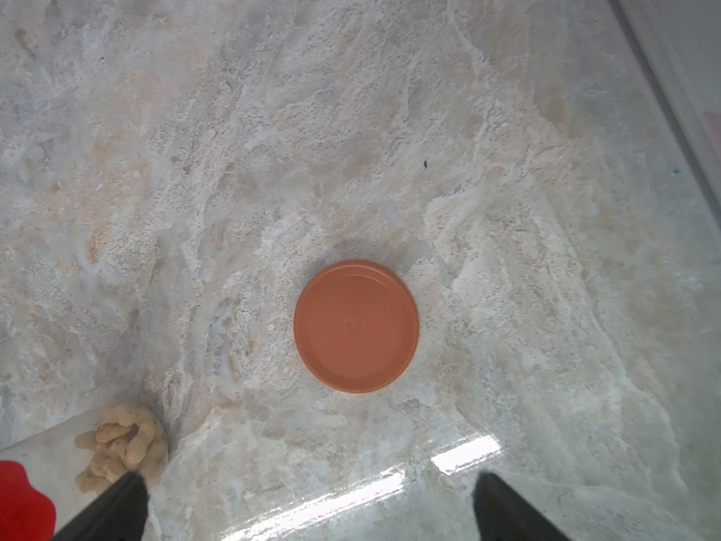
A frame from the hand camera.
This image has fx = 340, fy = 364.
The brown lid lies at roughly 223 millimetres from the camera.
Width-wise, the brown lid comes in at 80 millimetres.
